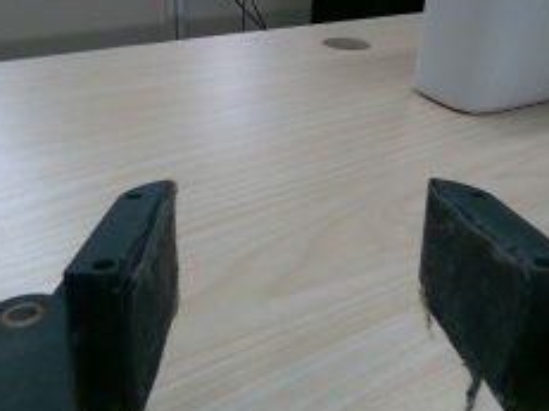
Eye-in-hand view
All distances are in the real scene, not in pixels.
- point (229,86) to point (516,348) straight line: 13.2 inches
- distance camera to point (516,348): 3.0 inches
- sensor-to-point (10,157) distance: 10.7 inches
- measured distance point (424,48) to point (314,53): 5.0 inches
- point (424,48) farther than point (307,267) by: 6.3 inches
- depth excess of point (314,53) over point (229,86): 3.4 inches
- point (431,29) depth (from camera): 14.1 inches
- point (431,29) / point (10,157) distance: 11.1 inches
